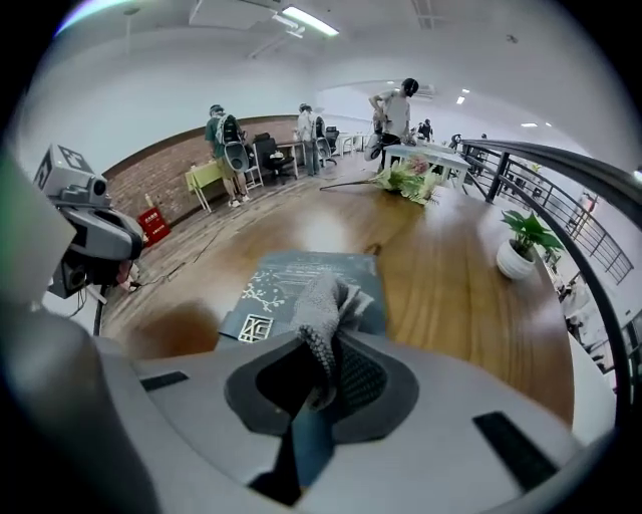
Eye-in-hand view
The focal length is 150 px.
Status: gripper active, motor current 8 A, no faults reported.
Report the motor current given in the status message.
8 A

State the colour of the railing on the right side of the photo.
The railing is black.

Please estimate how far the grey cloth at (326, 307) lies from the spot at (285, 281). Roughly is fine. Write numbers in words.
six centimetres

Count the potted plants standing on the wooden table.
One potted plant.

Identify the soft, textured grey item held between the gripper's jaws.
It is a grey cloth.

